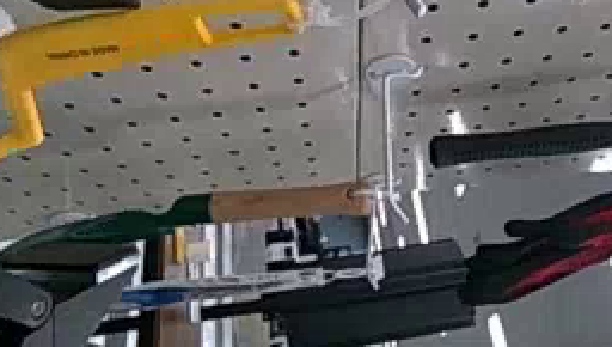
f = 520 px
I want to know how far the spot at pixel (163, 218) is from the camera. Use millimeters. 303 millimeters
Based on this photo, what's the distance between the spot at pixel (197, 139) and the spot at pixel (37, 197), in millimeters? 165 millimeters
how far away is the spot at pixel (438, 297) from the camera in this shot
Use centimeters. 193.5 centimeters
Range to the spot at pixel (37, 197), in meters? 0.464 meters
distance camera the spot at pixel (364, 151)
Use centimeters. 44.3 centimeters
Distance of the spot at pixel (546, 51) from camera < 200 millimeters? no
